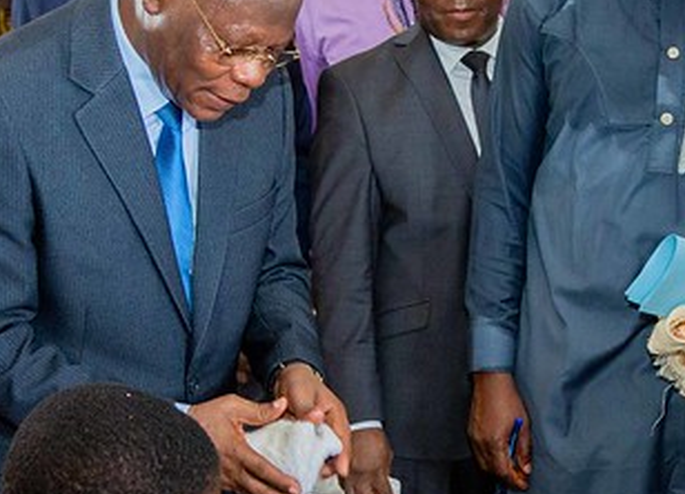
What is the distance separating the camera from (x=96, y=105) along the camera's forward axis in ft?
7.23

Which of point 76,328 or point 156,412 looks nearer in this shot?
point 156,412

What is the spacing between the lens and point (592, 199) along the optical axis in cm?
260

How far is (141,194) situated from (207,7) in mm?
314

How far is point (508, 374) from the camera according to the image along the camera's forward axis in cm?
271

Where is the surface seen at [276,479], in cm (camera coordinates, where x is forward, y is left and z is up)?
(213, 10, -35)

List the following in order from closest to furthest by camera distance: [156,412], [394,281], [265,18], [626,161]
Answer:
[156,412] < [265,18] < [626,161] < [394,281]

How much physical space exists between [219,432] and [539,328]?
0.78m

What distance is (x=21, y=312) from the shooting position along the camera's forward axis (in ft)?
7.15

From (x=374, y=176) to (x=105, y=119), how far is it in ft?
3.38

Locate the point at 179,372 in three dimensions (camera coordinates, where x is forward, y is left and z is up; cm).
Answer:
(233, 26, -20)

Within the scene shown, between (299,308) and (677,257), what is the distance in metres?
0.68

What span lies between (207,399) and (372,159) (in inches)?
36.0

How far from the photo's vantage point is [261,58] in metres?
2.15

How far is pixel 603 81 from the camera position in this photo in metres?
2.64

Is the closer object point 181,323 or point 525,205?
point 181,323

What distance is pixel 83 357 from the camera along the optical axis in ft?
7.38

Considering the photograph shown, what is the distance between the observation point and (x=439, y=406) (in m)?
3.17

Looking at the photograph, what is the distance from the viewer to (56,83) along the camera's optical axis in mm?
2203

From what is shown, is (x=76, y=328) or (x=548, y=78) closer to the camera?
(x=76, y=328)

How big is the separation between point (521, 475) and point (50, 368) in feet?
3.23

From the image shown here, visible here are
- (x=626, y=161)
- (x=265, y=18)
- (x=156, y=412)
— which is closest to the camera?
(x=156, y=412)

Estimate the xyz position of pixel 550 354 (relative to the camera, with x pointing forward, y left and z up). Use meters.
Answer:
(2.64, -0.39, -0.20)
